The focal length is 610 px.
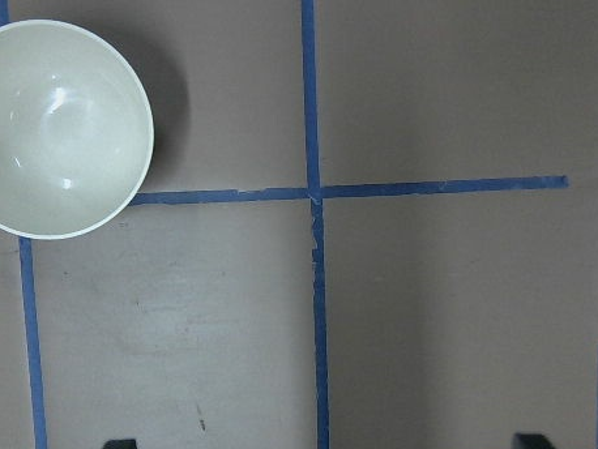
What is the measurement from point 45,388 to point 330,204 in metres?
0.29

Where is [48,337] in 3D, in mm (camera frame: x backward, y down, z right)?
(-514, 96, -213)

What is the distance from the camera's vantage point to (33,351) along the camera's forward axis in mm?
515

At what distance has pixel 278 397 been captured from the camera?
530mm

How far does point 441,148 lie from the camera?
1.642 ft

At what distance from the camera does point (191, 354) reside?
521 millimetres

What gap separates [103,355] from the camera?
518 mm

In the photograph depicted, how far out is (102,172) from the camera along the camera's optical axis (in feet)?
1.62

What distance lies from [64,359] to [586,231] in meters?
0.45

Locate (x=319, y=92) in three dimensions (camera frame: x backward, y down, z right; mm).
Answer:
(-489, -106, 16)

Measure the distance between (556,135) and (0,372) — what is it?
0.51m

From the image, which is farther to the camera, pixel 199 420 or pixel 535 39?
pixel 199 420

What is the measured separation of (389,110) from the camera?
1.620ft

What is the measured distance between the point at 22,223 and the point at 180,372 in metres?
0.18

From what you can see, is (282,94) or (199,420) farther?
(199,420)

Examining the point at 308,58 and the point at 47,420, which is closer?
the point at 308,58

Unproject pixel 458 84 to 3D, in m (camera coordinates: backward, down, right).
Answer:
(-0.492, -0.112, 0.128)

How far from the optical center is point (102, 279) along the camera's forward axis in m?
0.51

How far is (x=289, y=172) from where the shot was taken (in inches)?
19.67

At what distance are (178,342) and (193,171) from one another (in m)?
0.15

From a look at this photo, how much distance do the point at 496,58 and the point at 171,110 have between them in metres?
0.26
